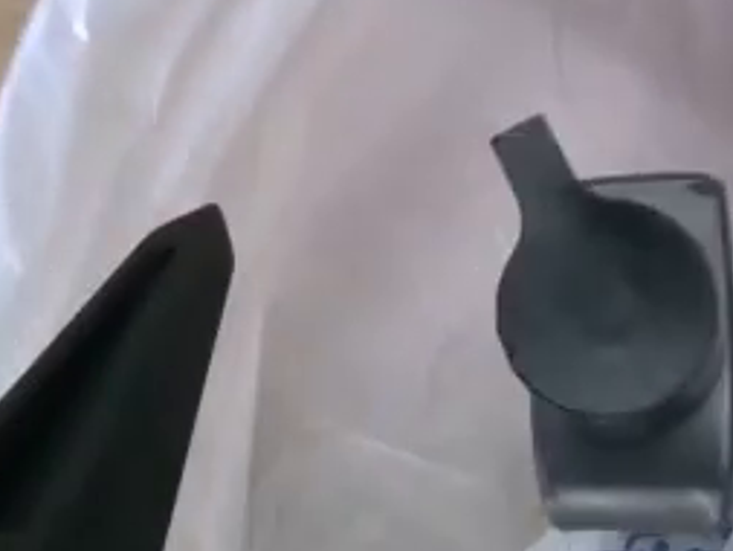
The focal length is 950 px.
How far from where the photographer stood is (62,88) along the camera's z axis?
0.638 feet

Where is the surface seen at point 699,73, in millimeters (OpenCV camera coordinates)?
(91, -56, 249)

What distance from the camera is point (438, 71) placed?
0.272m

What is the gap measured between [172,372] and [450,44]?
18.6 centimetres

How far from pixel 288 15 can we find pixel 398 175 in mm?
67

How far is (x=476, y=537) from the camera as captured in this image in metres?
0.242

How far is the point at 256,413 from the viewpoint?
275 millimetres

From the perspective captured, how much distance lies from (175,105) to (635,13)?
130 millimetres

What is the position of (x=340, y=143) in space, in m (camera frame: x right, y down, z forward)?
(-0.006, -0.038, 0.274)

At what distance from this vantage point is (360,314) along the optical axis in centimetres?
27.2

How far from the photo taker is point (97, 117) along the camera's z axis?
201mm

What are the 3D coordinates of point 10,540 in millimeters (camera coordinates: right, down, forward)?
(-28, 21, 80)

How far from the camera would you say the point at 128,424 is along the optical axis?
0.096m

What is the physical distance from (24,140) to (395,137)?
0.366ft

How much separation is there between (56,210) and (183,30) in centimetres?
4.5

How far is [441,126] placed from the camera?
0.274 metres

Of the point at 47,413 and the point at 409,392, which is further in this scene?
the point at 409,392

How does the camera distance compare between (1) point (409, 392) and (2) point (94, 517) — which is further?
(1) point (409, 392)

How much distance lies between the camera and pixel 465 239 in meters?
0.265

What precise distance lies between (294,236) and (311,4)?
72mm
